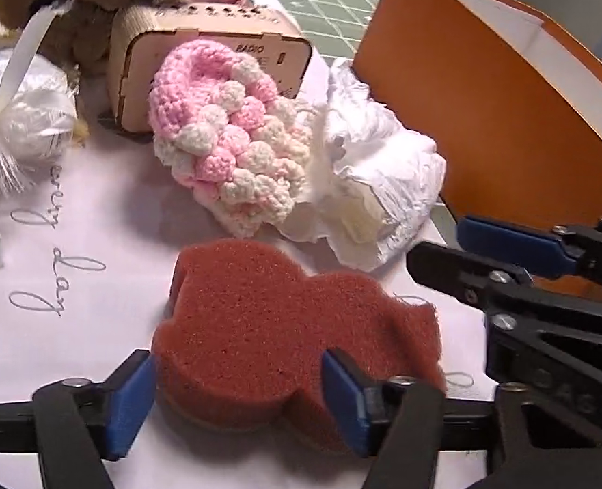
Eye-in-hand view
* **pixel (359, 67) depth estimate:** 43.6 cm
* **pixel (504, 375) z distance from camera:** 13.9 cm
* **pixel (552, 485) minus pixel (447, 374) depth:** -18.8 cm
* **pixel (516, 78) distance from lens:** 28.6 cm
